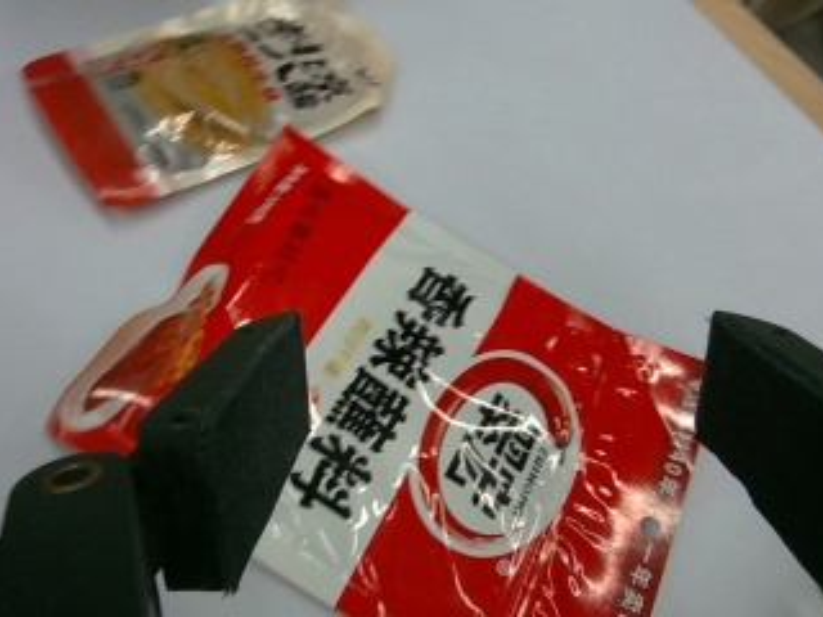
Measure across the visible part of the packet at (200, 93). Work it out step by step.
Real span ~ 16.2 cm
Edges: (62, 140), (374, 36)
Span in the image = sqrt((374 - 62)**2 + (140 - 36)**2) = 329 px
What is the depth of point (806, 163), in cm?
35.6
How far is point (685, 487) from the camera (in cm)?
22.3
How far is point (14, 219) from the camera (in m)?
0.22
